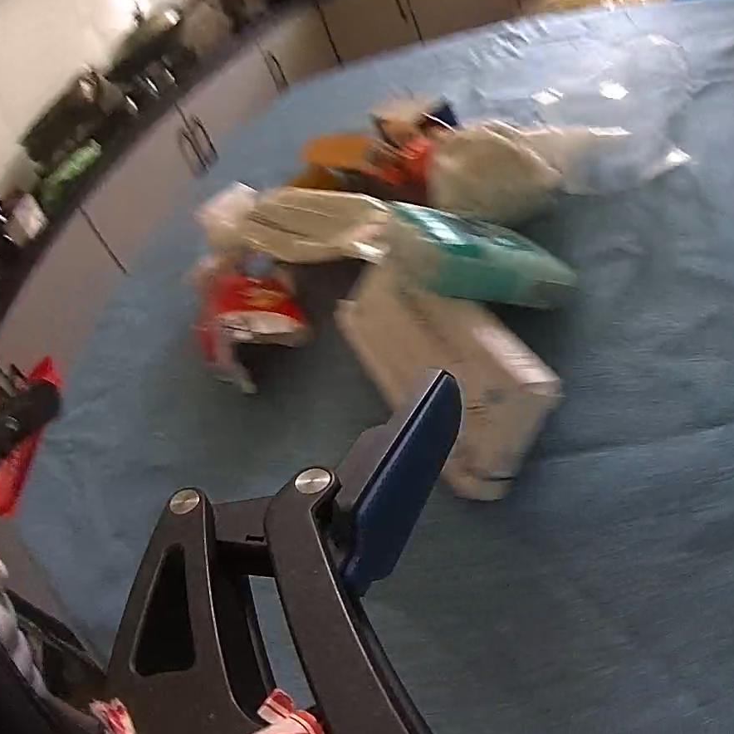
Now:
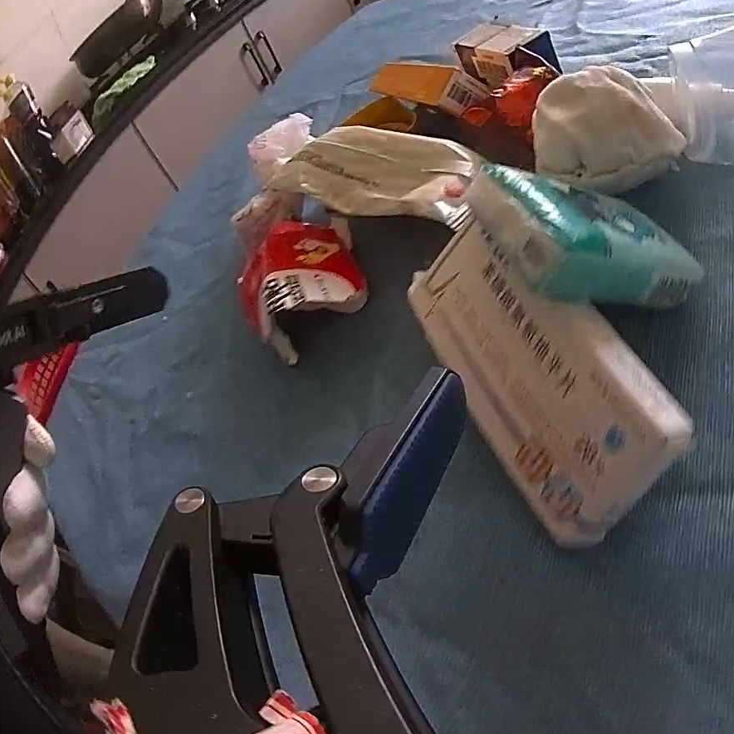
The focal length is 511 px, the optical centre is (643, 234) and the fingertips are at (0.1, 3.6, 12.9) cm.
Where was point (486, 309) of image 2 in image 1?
[403, 326]
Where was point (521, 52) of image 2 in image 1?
[425, 118]
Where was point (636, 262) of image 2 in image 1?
[511, 267]
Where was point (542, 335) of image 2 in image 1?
[443, 334]
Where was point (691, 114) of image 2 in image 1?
[566, 156]
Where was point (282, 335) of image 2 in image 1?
[241, 367]
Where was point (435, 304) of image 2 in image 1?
[363, 327]
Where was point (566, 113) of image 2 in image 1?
[457, 162]
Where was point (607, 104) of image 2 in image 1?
[490, 152]
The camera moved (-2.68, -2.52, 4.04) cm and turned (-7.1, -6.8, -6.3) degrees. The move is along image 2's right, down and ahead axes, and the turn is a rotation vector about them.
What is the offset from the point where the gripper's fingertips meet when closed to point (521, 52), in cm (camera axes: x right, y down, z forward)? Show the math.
Match in image 1: (425, 118)
Lens distortion: too large to triangulate
Depth by eye ≈ 28.3 cm
Right of the camera ≈ -7.2 cm
Down from the camera ≈ -10.8 cm
Offset = (right, down, depth) − fingertips = (-7.2, -10.8, 28.3) − (0.1, 3.6, 12.9) = (-7.3, -14.4, 15.4) cm
Is that point where the fingertips would close? no
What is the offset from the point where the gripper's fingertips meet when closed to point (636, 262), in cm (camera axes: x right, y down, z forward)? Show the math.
Match in image 1: (511, 267)
Lens distortion: small
With the camera's turn undone = (511, 267) rotated by (7.1, 6.8, 6.3) degrees = (575, 193)
Disparity in y = 193 − 262 = -69 px
Pixels from centre = 193 − 234 = -41 px
Depth = (focal length × move down − pixels from centre × move ahead) ÷ disparity = (511 × (-2.52) − (-41) × 4.04) ÷ (-69) = (-1287.72 − (-165.64)) ÷ (-69) = -1122.08 ÷ (-69) = 16.3 cm
Right of the camera = (x − centre x) × depth ÷ focal length = (636 − 643) × 16.3 ÷ 511 = -0.2 cm
Down from the camera = (y − centre y) × depth ÷ focal length = (262 − 234) × 16.3 ÷ 511 = 0.9 cm
Offset = (right, down, depth) − fingertips = (-0.2, 0.9, 16.3) − (0.1, 3.6, 12.9) = (-0.3, -2.7, 3.4) cm
Is that point where the fingertips would close? no
